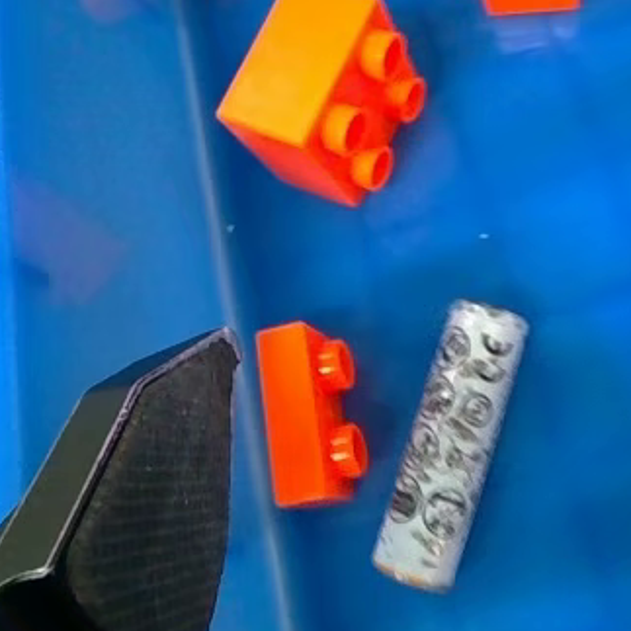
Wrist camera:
real length of the orange block?
Answer: 3 cm.
For a 3.3 cm opening, is the orange block narrow enough?
Answer: Yes.
